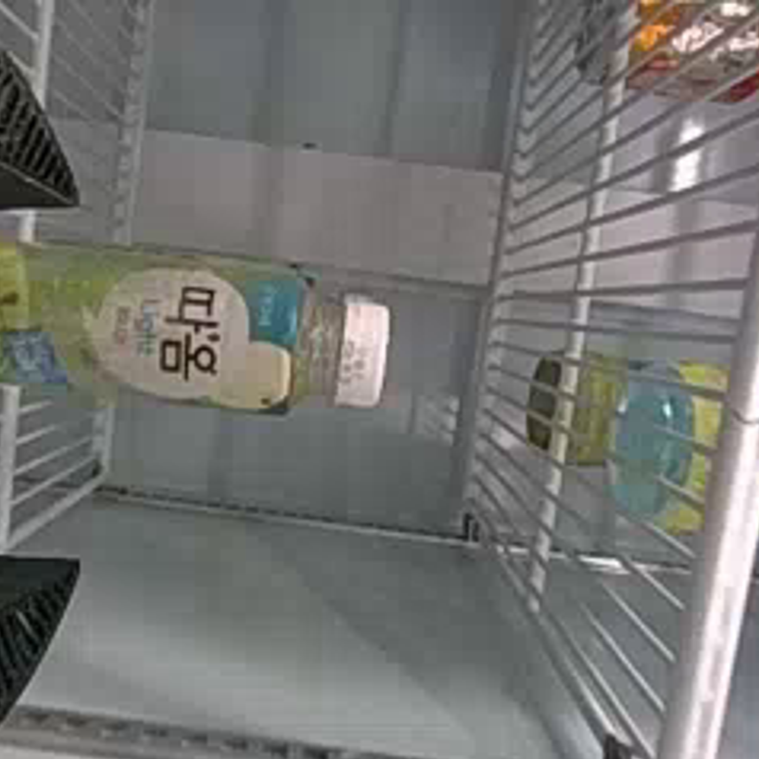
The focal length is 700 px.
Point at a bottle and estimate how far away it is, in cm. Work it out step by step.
Pixel: (208, 330)
Endpoints: (135, 388), (147, 248)
Size in pixels = sqrt((147 - 135)^2 + (388 - 248)^2) = 141 px
True size ≈ 5.3 cm
Depth = focal length * true size / size in pixels = 700 * 5.3 / 141 = 26.3 cm
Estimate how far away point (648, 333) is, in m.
0.362
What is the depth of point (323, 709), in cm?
27.6
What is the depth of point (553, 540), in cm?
35.5
